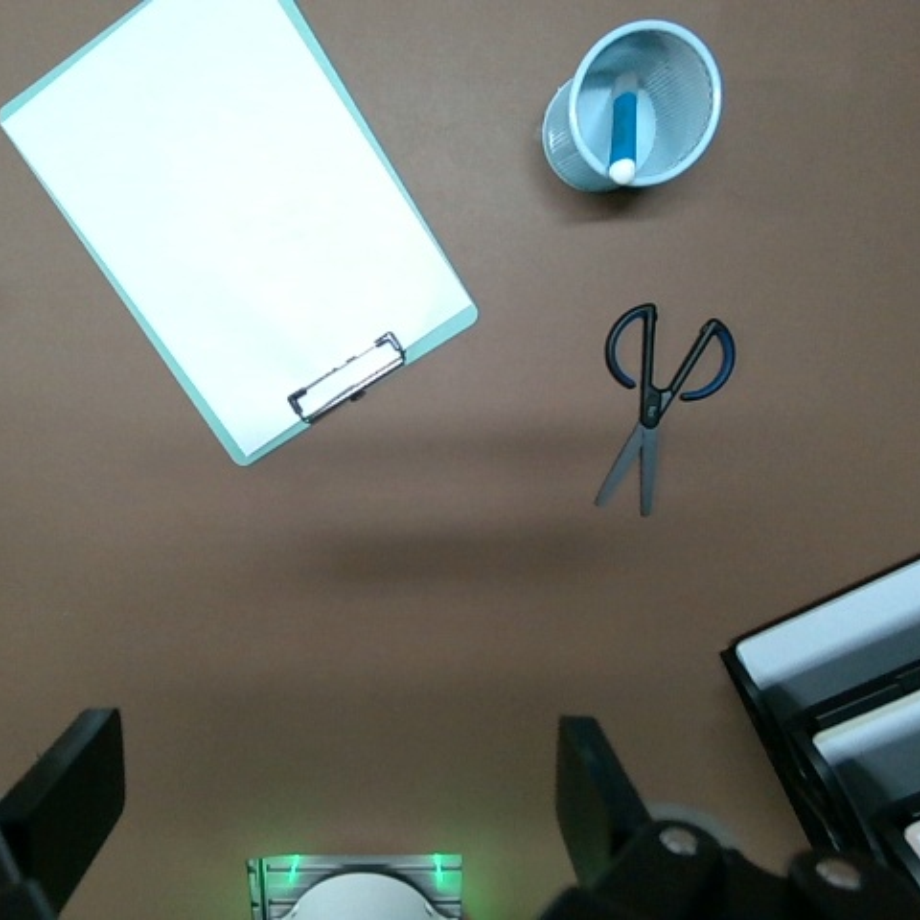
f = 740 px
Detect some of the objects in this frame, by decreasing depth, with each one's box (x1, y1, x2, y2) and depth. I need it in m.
1. black scissors: [594, 303, 736, 516]; 0.569 m
2. clipboard with white paper: [0, 0, 477, 464]; 0.533 m
3. blue marker: [610, 73, 638, 186]; 0.502 m
4. light blue mesh cup: [542, 19, 723, 192]; 0.469 m

